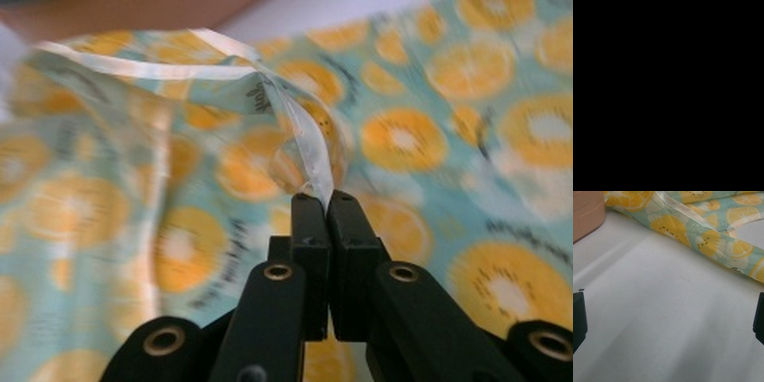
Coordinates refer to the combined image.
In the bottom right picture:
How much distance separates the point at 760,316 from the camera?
0.087m

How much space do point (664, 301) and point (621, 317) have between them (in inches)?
1.44

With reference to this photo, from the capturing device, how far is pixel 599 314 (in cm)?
12.7

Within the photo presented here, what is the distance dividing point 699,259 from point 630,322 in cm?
9.3

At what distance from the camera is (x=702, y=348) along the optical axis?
126 millimetres

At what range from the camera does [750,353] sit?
13.0 centimetres

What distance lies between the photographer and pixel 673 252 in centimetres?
17.7

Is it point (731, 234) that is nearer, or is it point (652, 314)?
point (652, 314)

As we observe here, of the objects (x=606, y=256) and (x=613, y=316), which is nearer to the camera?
(x=613, y=316)

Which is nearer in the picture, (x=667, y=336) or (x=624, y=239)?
(x=667, y=336)

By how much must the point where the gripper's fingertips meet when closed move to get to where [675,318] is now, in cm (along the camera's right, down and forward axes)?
(0.5, 1.8, 2.2)

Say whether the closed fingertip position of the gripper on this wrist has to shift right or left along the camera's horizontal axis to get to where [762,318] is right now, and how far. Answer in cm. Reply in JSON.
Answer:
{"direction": "right", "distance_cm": 4.5}

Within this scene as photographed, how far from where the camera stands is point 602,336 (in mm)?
119

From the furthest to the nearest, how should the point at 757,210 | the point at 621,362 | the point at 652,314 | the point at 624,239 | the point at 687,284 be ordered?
the point at 757,210 > the point at 624,239 > the point at 687,284 > the point at 652,314 > the point at 621,362

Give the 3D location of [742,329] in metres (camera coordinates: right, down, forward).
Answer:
(0.058, 0.034, 0.140)

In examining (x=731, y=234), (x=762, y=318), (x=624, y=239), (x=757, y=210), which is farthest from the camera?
(x=757, y=210)

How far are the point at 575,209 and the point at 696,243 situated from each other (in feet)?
0.364

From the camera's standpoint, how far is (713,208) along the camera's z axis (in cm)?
22.9

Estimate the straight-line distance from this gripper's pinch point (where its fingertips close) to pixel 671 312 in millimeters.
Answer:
28

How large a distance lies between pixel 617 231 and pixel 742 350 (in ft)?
0.526

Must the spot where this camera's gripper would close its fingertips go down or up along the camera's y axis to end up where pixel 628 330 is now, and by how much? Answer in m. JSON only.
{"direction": "down", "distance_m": 0.025}

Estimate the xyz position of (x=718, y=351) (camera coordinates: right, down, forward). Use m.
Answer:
(0.036, 0.047, 0.127)

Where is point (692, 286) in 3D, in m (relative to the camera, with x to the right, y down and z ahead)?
(0.020, 0.000, 0.155)

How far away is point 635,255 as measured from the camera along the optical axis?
0.167 m

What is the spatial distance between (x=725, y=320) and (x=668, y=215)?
0.112 m

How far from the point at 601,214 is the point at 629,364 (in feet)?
0.472

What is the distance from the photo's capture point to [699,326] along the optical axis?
0.443 feet
